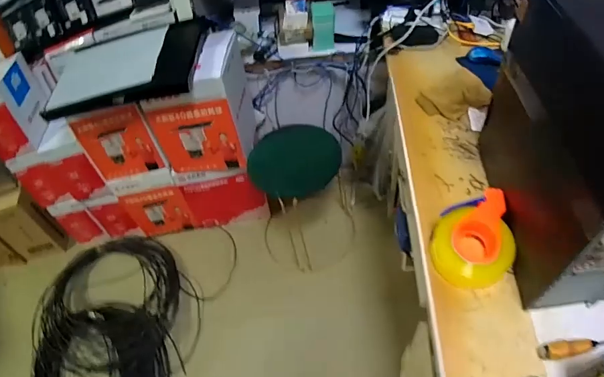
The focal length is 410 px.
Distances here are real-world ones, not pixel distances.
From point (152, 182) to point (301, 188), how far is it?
1.804 ft

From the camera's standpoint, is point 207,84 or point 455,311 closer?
point 455,311

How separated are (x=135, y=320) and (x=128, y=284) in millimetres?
159

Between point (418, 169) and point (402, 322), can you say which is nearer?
point (418, 169)

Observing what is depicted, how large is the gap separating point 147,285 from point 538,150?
4.478 feet

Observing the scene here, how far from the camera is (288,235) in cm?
152.0

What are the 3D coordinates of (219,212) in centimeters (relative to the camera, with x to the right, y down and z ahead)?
(-32.0, 8.2, 157.1)

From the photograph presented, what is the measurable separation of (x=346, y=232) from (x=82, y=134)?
3.306 ft

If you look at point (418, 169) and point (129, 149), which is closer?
point (418, 169)

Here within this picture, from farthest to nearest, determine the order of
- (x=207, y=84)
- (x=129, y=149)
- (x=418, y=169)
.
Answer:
(x=129, y=149) → (x=207, y=84) → (x=418, y=169)

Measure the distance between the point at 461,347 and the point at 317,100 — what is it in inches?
40.85

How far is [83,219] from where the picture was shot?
154.0 cm

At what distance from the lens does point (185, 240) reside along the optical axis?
160.5 cm

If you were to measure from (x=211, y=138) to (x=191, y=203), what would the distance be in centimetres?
36.6

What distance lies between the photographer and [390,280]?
1422mm

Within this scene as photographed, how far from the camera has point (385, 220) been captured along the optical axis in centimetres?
155.7

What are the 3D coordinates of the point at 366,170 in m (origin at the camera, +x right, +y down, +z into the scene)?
(0.200, -0.058, 1.295)

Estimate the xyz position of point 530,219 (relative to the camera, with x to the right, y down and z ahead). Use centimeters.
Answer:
(34.8, 4.0, 56.3)

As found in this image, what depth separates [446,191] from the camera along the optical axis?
73.7cm

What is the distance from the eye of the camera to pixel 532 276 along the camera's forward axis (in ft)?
1.833

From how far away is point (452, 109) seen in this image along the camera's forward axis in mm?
834

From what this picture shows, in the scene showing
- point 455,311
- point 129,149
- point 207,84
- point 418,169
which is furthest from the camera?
point 129,149

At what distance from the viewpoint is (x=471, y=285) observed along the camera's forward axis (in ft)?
2.026
